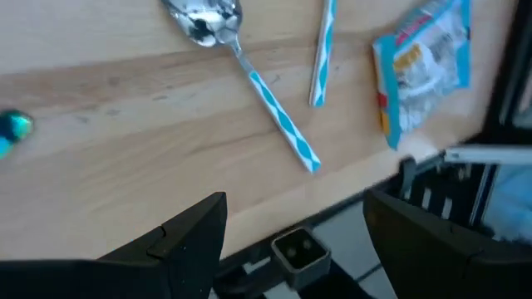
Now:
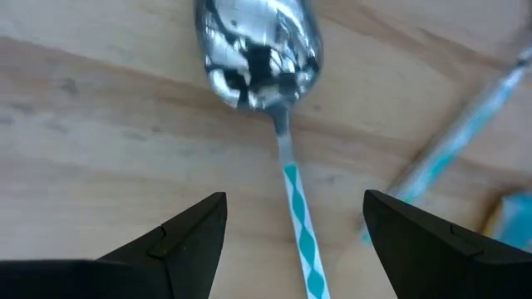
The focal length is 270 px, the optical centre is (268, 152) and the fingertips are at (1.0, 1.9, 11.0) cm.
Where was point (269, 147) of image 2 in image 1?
[233, 72]
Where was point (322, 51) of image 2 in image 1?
[238, 2]
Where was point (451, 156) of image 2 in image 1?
[330, 31]
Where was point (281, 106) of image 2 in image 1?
[232, 39]
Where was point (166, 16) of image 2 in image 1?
[148, 15]
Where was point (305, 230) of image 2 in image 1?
[279, 111]
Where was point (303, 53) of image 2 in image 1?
[228, 6]
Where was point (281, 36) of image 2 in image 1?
[213, 2]
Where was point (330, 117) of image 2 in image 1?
[258, 39]
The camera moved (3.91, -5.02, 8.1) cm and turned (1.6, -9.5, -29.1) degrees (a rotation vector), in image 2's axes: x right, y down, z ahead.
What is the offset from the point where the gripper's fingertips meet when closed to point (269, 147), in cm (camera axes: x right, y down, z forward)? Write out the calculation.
Match in image 1: (233, 72)
Lens distortion: small
Corrected for the turn = (233, 72) rotated by (-1.6, 9.5, 29.1) degrees = (317, 84)
Parallax in y = 84 - 147 = -63 px
Pixels from centre = 84 - 152 = -68 px
Depth = (focal length * move down - pixels from centre * move ahead) / parallax = (270 * (-5.02) - (-68) * 8.1) / (-63) = (-1355.4 - (-550.8)) / (-63) = -804.6 / (-63) = 12.8 cm
Right of the camera = (x - centre x) * depth / focal length = (269 - 268) * 12.8 / 270 = 0.0 cm
Down from the camera = (y - centre y) * depth / focal length = (147 - 152) * 12.8 / 270 = -0.2 cm
From the fingertips = (right, down, depth) - fingertips = (0.0, -0.2, 12.8) - (1.0, 1.9, 11.0) = (-1.0, -2.1, 1.8) cm
If I closed now, would that point be between the fingertips? no
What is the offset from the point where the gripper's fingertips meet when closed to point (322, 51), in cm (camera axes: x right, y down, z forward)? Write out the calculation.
Match in image 1: (238, 2)
Lens distortion: small
Corrected for the turn = (238, 2) rotated by (-1.6, 9.5, 29.1) degrees = (356, 24)
Parallax in x = 356 - 322 = 34 px
Pixels from centre = 356 - 268 = 88 px
Depth = (focal length * move right - pixels from centre * move ahead) / parallax = (270 * 3.91 - 88 * 8.1) / 34 = (1055.7 - 712.8) / 34 = 342.9 / 34 = 10.1 cm
Right of the camera = (x - centre x) * depth / focal length = (322 - 268) * 10.1 / 270 = 2.0 cm
Down from the camera = (y - centre y) * depth / focal length = (51 - 152) * 10.1 / 270 = -3.8 cm
From the fingertips = (right, down, depth) - fingertips = (2.0, -3.8, 10.1) - (1.0, 1.9, 11.0) = (1.0, -5.7, -0.9) cm
If I closed now, would that point be between the fingertips? no
